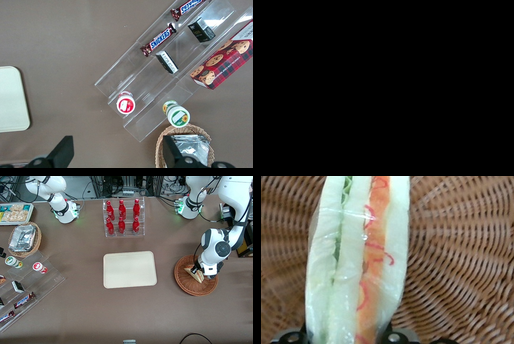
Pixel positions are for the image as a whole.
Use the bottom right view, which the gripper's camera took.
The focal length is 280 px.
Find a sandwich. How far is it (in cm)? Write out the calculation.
Pixel: (357, 274)
Edges: (306, 263), (406, 270)
Apparent size = sqrt((406 - 306)**2 + (270 - 263)**2) = 100 px
True size ~ 4.8 cm
Distance from the camera = focal length * true size / apparent size = 280 * 4.8 / 100 = 13.4 cm
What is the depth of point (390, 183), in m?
0.153
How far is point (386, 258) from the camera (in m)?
0.135
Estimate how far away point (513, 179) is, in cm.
20.3
